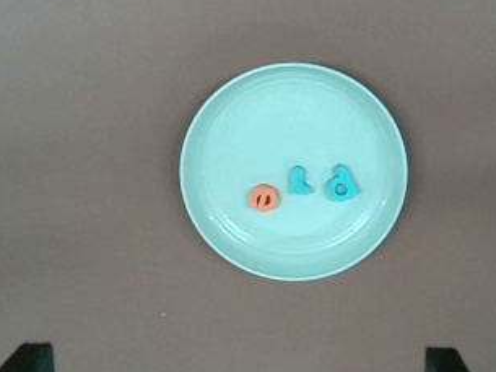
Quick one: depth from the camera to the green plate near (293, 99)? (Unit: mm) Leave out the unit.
554
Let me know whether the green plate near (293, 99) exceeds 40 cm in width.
No.
